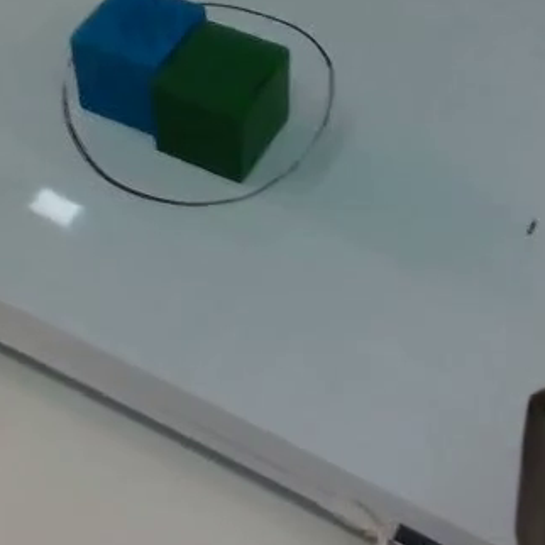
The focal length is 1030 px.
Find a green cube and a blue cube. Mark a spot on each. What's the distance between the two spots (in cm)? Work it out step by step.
Green cube: pixel (220, 92), depth ≈ 47.0 cm
Blue cube: pixel (134, 31), depth ≈ 49.8 cm
Offset in the image plane ≈ 5.2 cm
Depth offset = 49.8 − 47.0 = 2.8 cm
Distance = √(offset in the image plane² + depth offset²) = √(5.2² + 2.8²) = 5.9 cm
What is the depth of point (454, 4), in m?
0.584
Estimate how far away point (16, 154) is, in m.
0.519
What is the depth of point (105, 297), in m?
0.459
